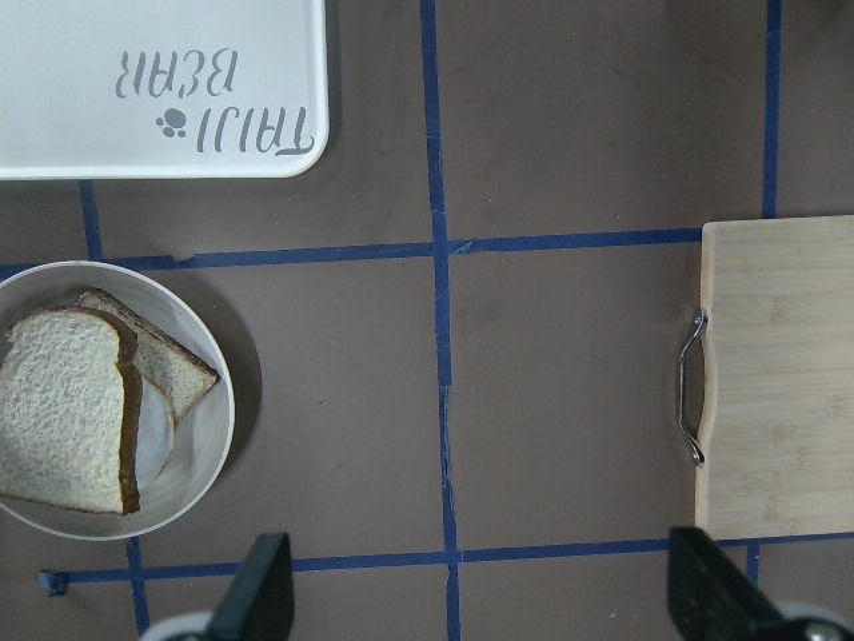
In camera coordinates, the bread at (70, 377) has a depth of four hundred twenty millimetres.
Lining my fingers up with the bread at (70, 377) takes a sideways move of two hundred fifty-seven millimetres left.
